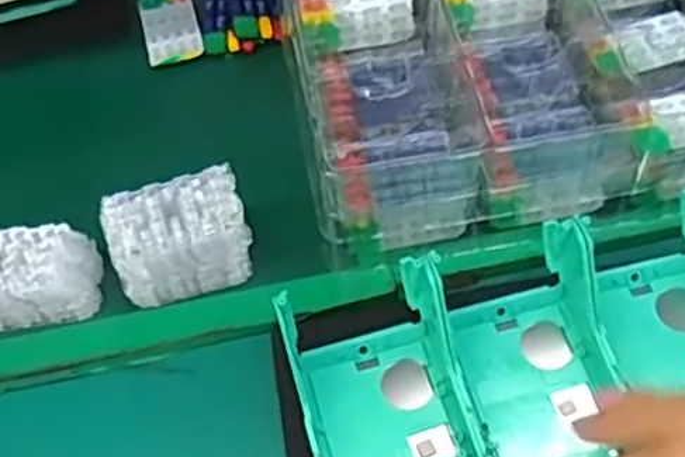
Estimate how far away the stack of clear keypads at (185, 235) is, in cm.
44.0
